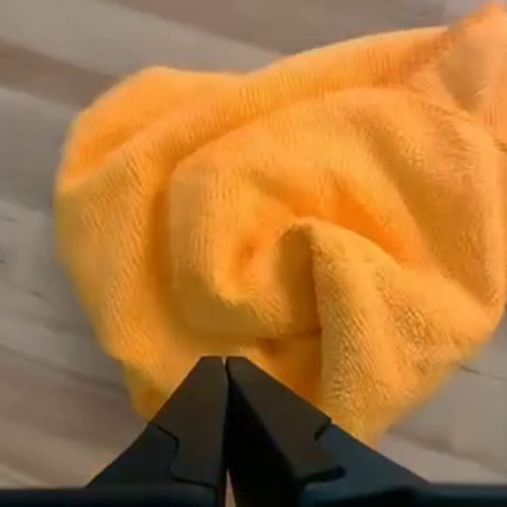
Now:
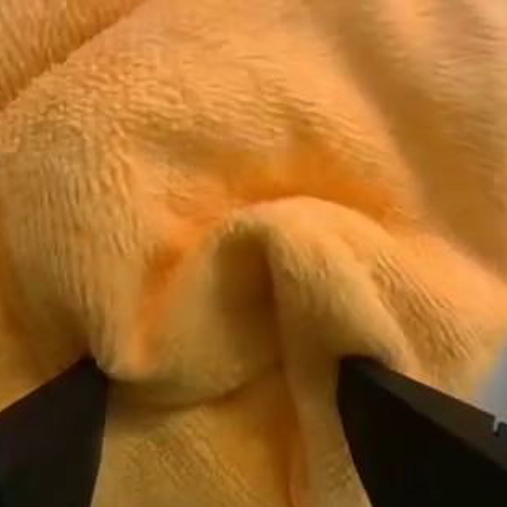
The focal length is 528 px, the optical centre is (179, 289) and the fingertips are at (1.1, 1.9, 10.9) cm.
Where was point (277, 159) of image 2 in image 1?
[325, 203]
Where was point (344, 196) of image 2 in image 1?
[367, 233]
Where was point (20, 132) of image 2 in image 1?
[187, 170]
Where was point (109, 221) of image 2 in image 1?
[224, 212]
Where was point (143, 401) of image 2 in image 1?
[233, 327]
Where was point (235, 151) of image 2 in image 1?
[299, 194]
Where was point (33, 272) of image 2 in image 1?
[178, 235]
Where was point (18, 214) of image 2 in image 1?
[177, 205]
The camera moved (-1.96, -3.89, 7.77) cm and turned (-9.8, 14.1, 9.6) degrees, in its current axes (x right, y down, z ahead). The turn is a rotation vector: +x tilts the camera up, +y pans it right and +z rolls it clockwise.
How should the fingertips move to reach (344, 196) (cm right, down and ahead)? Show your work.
In image 1: (367, 233)
Lens distortion: small
Corrected for the turn = (367, 233) rotated by (9.8, -14.1, -9.6) degrees = (215, 125)
Parallax in x = 215 − 344 = -129 px
Pixels from centre = 215 − 179 = 36 px
Depth = (focal length × move right − pixels from centre × move ahead) / parallax = (528 × (-1.96) − 36 × 7.77) / (-129) = (-1034.88 − 279.72) / (-129) = -1314.6 / (-129) = 10.2 cm
Right of the camera = (x − centre x) × depth / focal length = (344 − 179) × 10.2 / 528 = 3.2 cm
Down from the camera = (y − centre y) × depth / focal length = (196 − 289) × 10.2 / 528 = -1.8 cm
From the fingertips = (right, down, depth) − fingertips = (3.2, -1.8, 10.2) − (1.1, 1.9, 10.9) = (2.1, -3.7, -0.7) cm
Would closing now pinch that exact spot? no
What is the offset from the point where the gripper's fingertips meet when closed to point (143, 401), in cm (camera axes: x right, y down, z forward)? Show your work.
In image 1: (233, 327)
Lens distortion: small
Corrected for the turn = (233, 327) rotated by (9.8, -14.1, -9.6) degrees = (101, 238)
Parallax in y = 238 − 401 = -163 px
Pixels from centre = 238 − 289 = -51 px
Depth = (focal length × move down − pixels from centre × move ahead) / parallax = (528 × (-3.89) − (-51) × 7.77) / (-163) = (-2053.92 − (-396.27)) / (-163) = -1657.65 / (-163) = 10.2 cm
Right of the camera = (x − centre x) × depth / focal length = (143 − 179) × 10.2 / 528 = -0.7 cm
Down from the camera = (y − centre y) × depth / focal length = (401 − 289) × 10.2 / 528 = 2.2 cm
From the fingertips = (right, down, depth) − fingertips = (-0.7, 2.2, 10.2) − (1.1, 1.9, 10.9) = (-1.8, 0.3, -0.7) cm
Would closing now pinch that exact spot? yes
